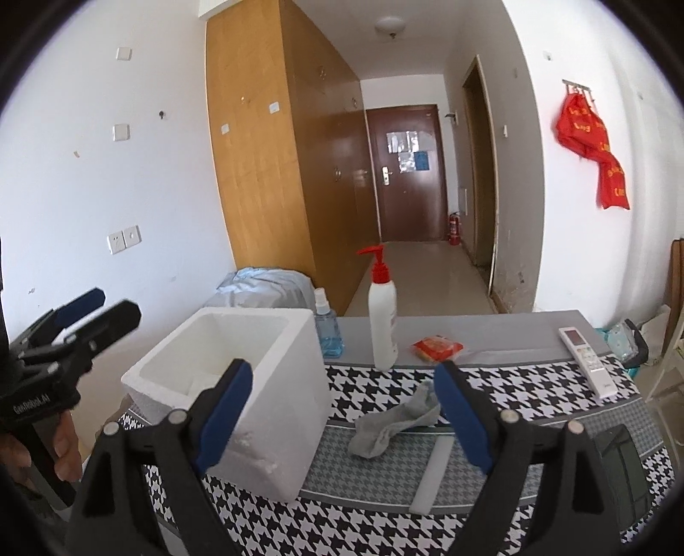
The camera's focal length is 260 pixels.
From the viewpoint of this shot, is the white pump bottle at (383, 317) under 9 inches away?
no

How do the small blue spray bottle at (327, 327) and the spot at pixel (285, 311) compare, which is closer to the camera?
the spot at pixel (285, 311)

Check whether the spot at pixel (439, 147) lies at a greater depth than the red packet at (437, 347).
yes

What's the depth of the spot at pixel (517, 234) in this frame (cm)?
134.1 centimeters

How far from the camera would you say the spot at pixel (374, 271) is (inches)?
14.7 inches

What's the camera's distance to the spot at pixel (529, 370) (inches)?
13.2 inches

